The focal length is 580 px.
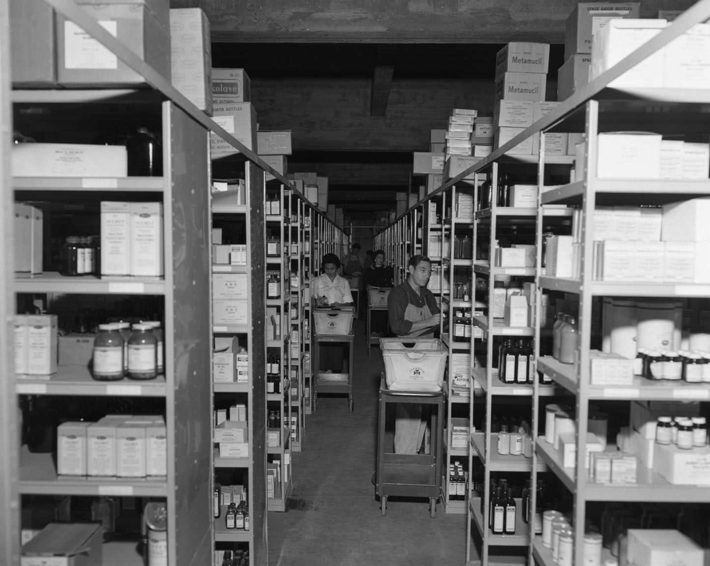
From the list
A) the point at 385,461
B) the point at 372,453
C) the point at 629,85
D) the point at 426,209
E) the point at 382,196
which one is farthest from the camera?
the point at 382,196

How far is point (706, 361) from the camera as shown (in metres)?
2.36

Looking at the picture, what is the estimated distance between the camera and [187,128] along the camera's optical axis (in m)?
2.48

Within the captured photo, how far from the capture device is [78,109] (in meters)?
2.45

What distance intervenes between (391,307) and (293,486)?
6.44 feet

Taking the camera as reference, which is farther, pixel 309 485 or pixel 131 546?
pixel 309 485

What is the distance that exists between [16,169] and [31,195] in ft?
0.83

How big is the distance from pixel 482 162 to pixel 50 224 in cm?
267

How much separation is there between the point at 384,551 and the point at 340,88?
5.70 m

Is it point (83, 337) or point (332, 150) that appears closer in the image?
point (83, 337)

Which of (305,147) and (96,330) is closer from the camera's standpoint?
(96,330)

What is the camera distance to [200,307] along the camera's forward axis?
2.67 m

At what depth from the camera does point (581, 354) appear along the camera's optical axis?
2.26 meters

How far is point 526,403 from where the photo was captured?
4.53 m

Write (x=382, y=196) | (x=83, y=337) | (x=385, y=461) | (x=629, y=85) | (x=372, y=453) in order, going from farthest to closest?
(x=382, y=196) → (x=372, y=453) → (x=385, y=461) → (x=83, y=337) → (x=629, y=85)

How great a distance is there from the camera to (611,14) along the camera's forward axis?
11.8 ft

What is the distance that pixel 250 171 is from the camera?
3652 mm

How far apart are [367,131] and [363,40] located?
3119 millimetres

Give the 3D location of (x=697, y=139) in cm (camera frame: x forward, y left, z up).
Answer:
(280, -164, 69)

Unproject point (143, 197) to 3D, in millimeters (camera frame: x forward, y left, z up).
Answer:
(2719, 982, 399)

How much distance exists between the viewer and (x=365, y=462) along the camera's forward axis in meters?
5.96

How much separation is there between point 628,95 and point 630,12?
217cm

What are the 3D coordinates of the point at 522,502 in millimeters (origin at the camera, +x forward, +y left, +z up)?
(3947, -1130, -1482)
